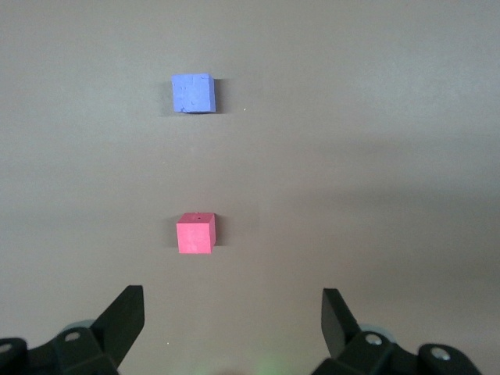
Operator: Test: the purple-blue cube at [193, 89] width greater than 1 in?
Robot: Yep
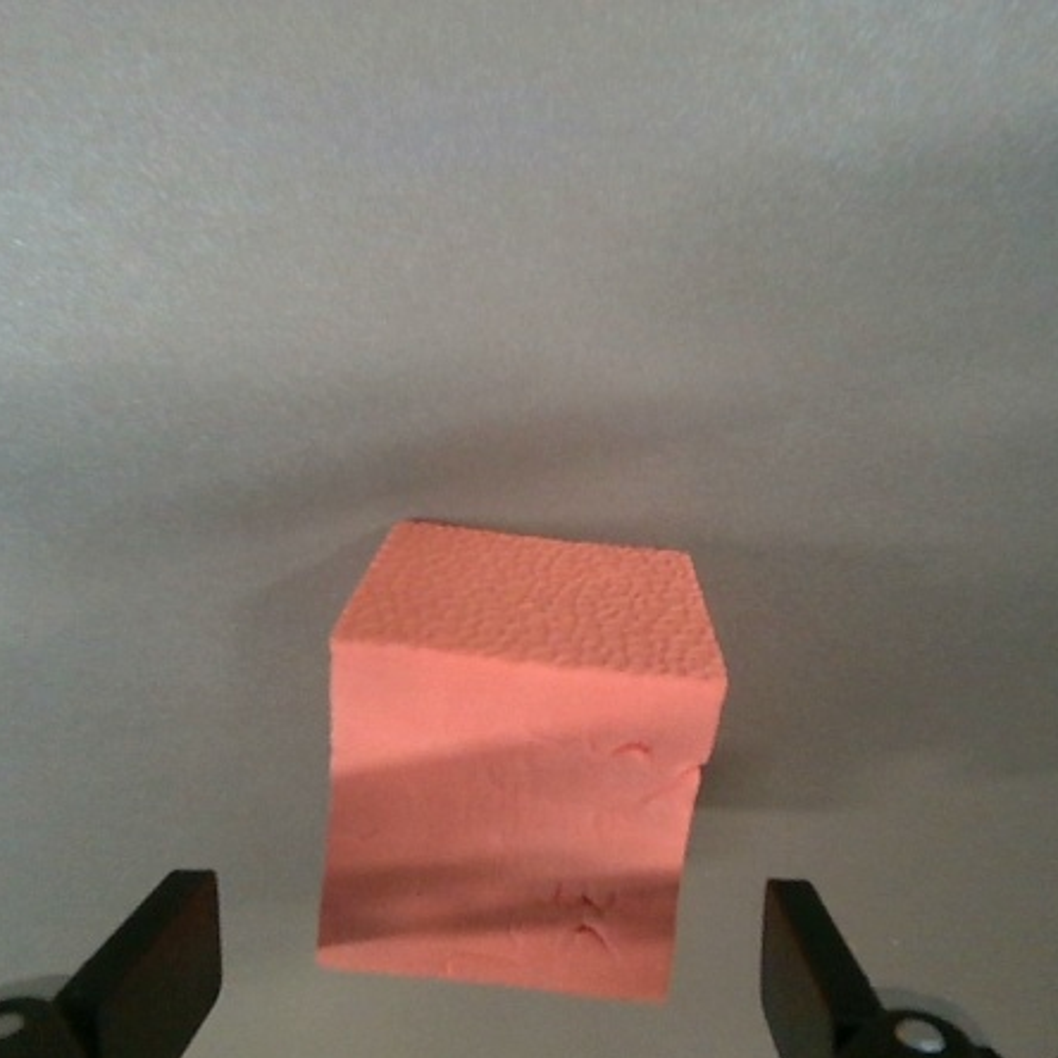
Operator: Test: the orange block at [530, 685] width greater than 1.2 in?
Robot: Yep
